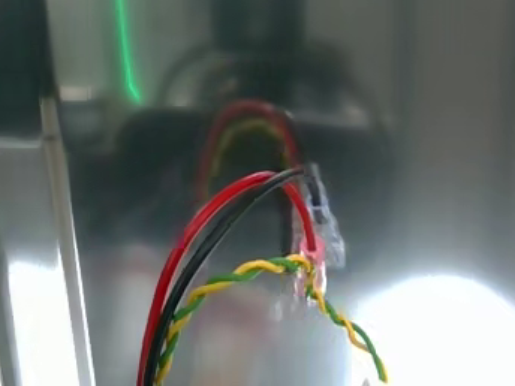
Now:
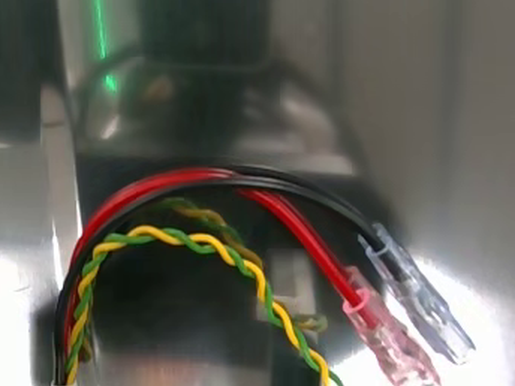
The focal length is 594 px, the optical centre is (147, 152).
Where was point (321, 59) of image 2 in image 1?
[217, 55]
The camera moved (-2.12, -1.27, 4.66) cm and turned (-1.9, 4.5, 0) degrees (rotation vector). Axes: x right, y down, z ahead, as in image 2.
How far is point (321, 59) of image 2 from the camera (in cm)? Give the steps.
Same point in image 1: (217, 55)
Lens distortion: small
With the camera's turn undone = (217, 55) rotated by (1.9, -4.5, 0) degrees = (170, 35)
Disparity in x = 170 - 321 = -151 px
Pixels from centre = 170 - 147 = 23 px
Depth = (focal length × move right - pixels from centre × move ahead) / disparity = (594 × (-2.12) - 23 × 4.66) / (-151) = (-1259.28 - 107.18) / (-151) = -1366.46 / (-151) = 9.0 cm
